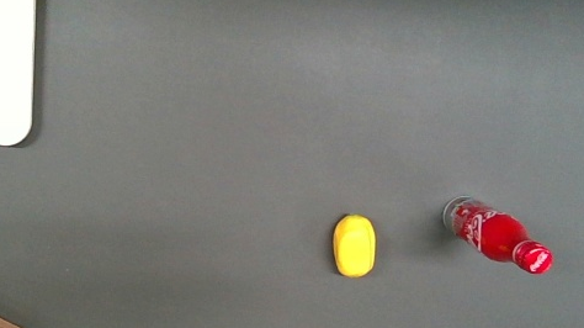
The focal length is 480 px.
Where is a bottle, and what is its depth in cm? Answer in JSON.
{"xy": [493, 232], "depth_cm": 48.5}
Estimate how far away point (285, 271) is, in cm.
62.9
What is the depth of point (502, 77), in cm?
57.4
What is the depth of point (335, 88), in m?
0.581
